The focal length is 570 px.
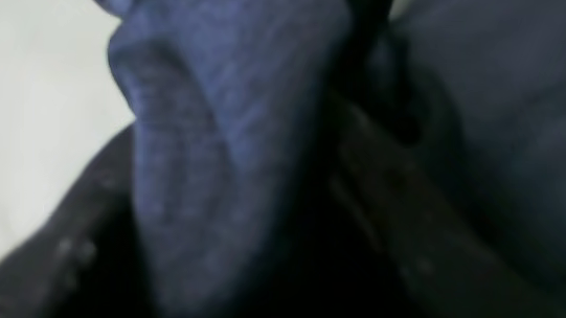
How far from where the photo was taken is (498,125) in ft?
0.840

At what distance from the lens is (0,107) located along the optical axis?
1.105 ft

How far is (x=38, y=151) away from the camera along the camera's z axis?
324 mm

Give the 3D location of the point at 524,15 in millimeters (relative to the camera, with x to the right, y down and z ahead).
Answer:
(108, -65, 257)

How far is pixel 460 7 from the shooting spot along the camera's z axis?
0.867 ft

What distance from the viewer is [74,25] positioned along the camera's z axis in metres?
0.328

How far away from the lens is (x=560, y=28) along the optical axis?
0.824 feet

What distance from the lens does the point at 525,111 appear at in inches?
9.99

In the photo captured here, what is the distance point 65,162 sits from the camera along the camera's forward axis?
318 millimetres

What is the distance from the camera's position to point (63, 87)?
32.5cm
